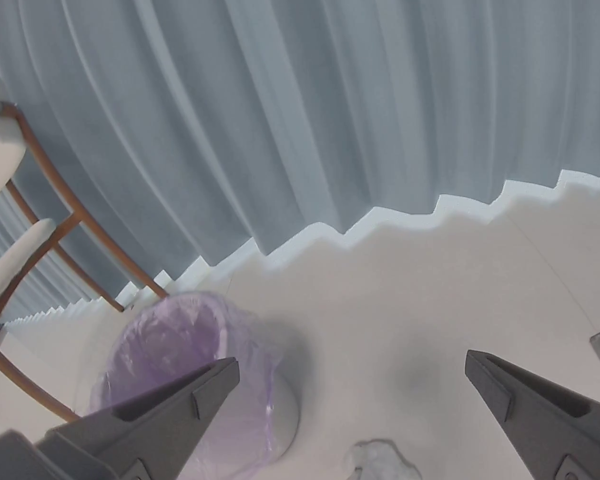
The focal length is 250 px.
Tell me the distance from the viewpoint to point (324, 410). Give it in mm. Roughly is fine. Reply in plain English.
It's 361mm away.
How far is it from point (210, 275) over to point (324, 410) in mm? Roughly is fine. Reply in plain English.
Straight line: 576mm.
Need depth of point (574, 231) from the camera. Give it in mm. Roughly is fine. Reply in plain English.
Close to 327mm.
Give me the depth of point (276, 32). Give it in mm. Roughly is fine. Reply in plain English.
It's about 375mm away.
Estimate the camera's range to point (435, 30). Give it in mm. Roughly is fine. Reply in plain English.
314mm or so.
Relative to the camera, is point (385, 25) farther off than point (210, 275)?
No
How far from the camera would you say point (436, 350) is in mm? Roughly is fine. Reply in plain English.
Around 347mm.
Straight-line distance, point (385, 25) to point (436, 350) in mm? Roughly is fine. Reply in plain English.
Roughly 587mm.
